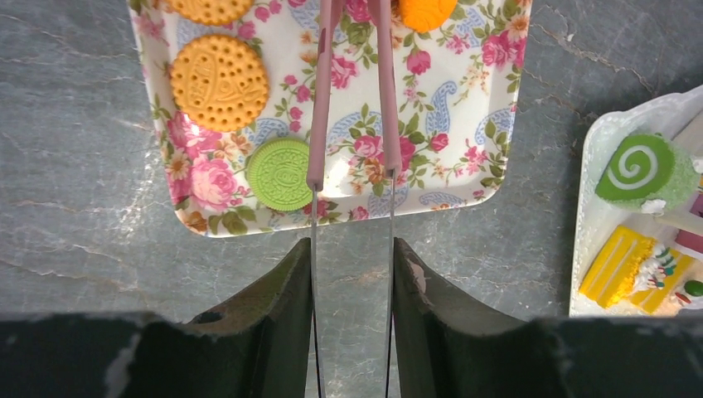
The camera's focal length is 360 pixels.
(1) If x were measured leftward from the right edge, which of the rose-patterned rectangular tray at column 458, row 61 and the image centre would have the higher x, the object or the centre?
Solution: the centre
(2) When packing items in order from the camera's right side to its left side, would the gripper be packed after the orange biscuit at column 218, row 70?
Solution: no
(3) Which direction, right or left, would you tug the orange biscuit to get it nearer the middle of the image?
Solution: right
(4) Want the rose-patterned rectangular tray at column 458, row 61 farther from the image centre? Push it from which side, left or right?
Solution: left
